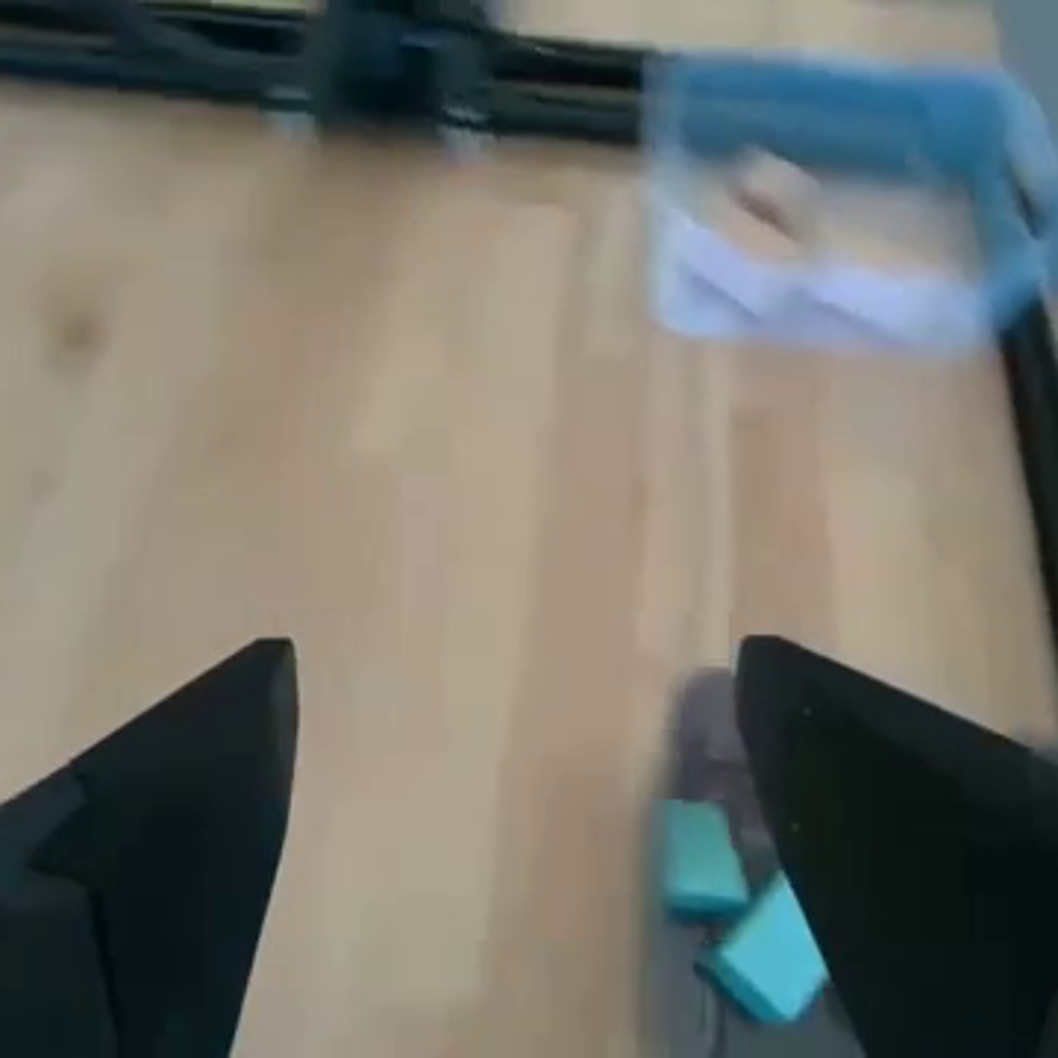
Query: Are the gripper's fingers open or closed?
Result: Open
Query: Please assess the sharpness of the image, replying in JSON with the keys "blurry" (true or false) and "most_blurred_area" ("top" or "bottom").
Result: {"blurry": true, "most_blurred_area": "top"}
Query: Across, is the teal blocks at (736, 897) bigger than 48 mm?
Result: no
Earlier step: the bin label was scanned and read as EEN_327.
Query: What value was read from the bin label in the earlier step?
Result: EEN_327
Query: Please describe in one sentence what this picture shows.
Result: A blurred view past two dark gripper fingers shows a wooden surface with two teal blocks on a dark grey object at the lower right and a translucent blue container near the top right.
